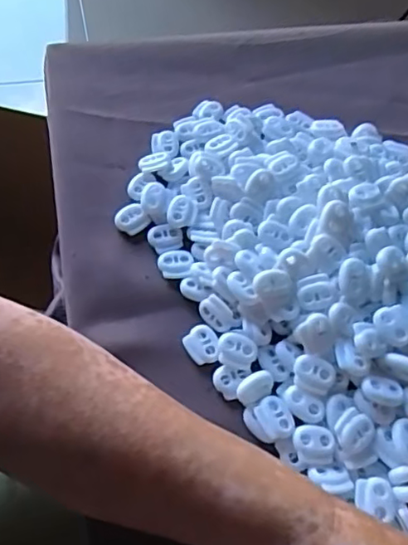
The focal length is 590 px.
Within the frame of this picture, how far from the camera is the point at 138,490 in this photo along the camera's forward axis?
268 mm

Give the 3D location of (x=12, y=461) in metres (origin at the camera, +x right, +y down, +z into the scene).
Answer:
(-0.091, 0.089, 0.276)

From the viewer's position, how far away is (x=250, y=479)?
26.4 centimetres

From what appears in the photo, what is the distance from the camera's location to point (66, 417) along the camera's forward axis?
267 mm

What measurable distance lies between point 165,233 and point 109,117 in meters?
0.108

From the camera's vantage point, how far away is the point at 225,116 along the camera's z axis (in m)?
0.412

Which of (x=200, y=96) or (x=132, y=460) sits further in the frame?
(x=200, y=96)

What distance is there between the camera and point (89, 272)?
354 mm

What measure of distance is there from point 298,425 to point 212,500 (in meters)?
0.081

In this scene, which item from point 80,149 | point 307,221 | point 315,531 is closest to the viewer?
point 315,531

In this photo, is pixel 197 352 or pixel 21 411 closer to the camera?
pixel 21 411

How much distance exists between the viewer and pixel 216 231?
370 millimetres

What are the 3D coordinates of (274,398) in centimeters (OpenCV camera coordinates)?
(3.7, 6.7, 33.1)

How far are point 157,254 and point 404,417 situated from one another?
6.39 inches

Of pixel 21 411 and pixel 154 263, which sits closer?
pixel 21 411

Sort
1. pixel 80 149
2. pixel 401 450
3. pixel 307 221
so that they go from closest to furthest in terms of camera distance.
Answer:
1. pixel 401 450
2. pixel 307 221
3. pixel 80 149

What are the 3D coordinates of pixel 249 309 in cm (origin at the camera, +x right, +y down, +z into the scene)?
(2.5, 2.1, 34.9)

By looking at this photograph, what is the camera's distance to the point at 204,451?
0.268 m

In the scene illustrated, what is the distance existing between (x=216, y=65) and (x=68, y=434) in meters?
0.300

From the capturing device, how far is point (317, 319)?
13.19 inches

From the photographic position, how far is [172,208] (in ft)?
1.219

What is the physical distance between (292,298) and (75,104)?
21.0cm

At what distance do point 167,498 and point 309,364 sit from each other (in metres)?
0.111
